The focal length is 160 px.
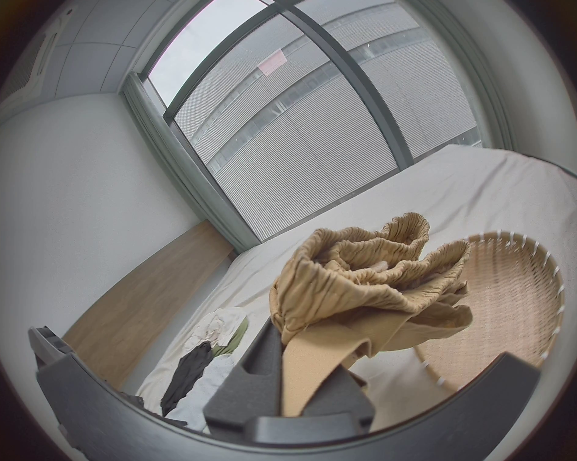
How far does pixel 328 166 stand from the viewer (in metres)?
1.09

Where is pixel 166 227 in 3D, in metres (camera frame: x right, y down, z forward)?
(-0.995, -0.028, 1.085)

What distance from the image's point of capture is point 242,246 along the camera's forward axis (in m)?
1.44

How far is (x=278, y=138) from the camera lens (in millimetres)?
1087

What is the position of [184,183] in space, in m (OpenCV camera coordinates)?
(-0.929, -0.424, 1.220)

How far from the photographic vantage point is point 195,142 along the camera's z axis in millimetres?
1238

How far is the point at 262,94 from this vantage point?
95.3 cm

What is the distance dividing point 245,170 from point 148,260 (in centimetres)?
100.3

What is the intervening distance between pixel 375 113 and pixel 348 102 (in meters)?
0.20

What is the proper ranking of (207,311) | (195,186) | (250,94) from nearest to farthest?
1. (207,311)
2. (250,94)
3. (195,186)

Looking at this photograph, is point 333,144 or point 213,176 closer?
point 333,144

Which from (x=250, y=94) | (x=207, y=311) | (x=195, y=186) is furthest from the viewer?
(x=195, y=186)

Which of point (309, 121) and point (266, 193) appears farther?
point (266, 193)

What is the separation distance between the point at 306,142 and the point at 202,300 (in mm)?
1394

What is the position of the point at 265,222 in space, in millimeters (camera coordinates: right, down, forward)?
(-208, -68, 1404)

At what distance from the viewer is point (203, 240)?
1.25m

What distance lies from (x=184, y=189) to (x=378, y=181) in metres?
1.63

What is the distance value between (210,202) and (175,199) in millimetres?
393

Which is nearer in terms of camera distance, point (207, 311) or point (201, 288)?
point (207, 311)

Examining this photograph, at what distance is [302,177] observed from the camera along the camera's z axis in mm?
1168

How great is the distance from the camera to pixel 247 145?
3.804 ft

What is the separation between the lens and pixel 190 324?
2.500 feet

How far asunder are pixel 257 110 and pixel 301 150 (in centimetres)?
47.7
